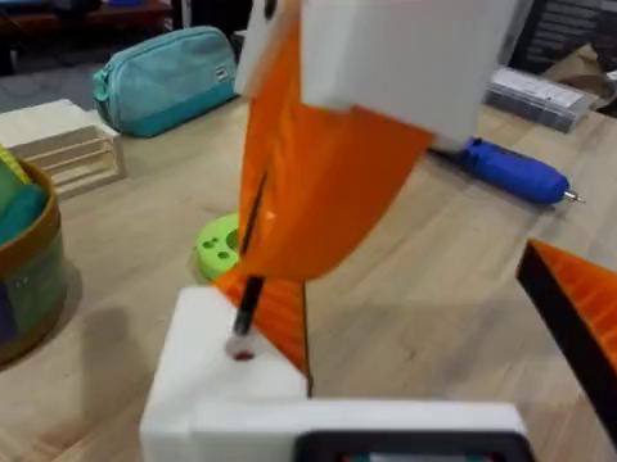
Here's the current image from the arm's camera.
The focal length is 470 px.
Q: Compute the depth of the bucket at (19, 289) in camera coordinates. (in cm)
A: 29 cm.
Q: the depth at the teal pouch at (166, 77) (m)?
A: 0.59 m.
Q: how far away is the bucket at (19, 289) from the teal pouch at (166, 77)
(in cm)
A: 38 cm.
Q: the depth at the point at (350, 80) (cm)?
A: 8 cm.
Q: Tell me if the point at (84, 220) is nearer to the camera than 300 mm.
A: Nope.
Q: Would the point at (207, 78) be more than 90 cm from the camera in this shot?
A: Nope.
